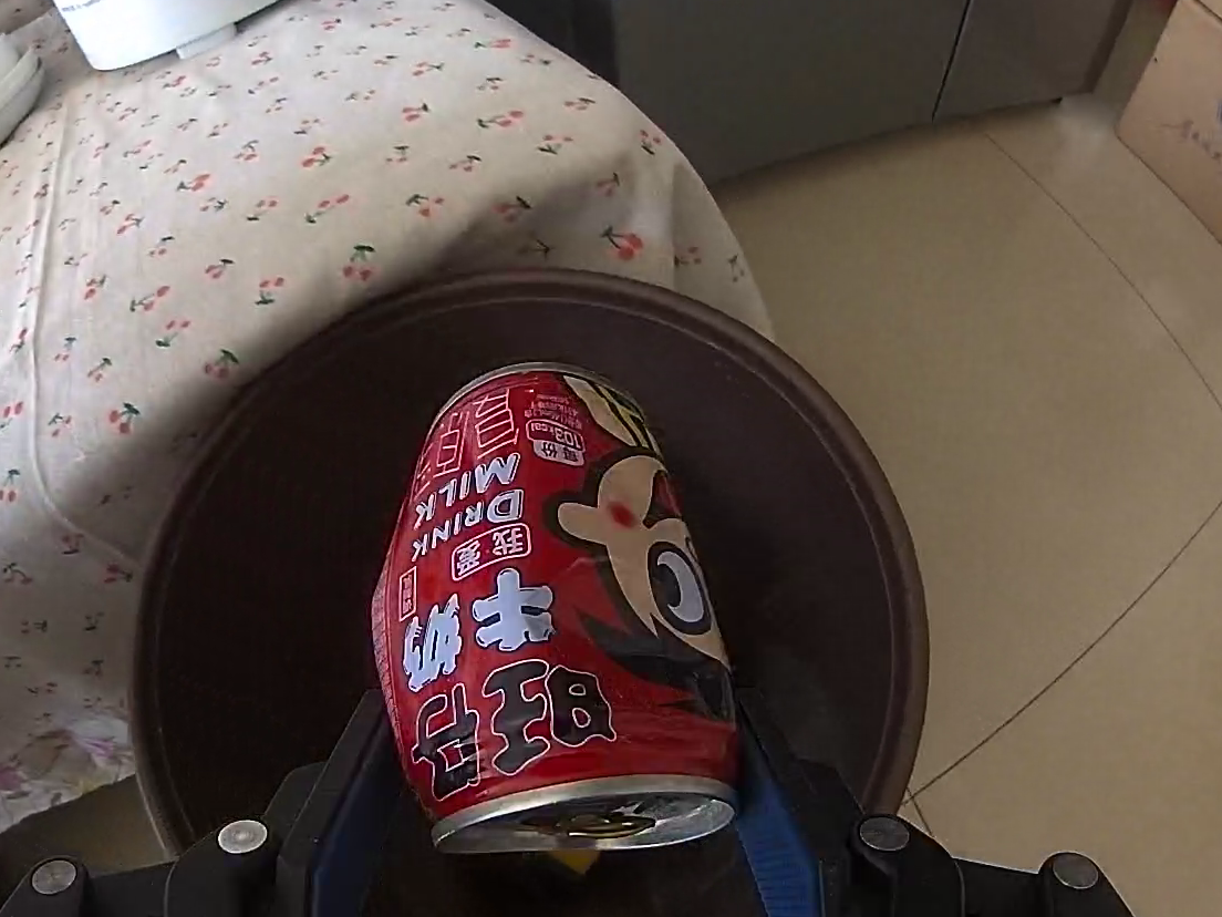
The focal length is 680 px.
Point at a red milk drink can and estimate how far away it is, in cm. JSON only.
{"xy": [550, 652], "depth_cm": 9.1}
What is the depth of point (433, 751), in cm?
9.0
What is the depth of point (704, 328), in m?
0.222
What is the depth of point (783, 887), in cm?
7.7
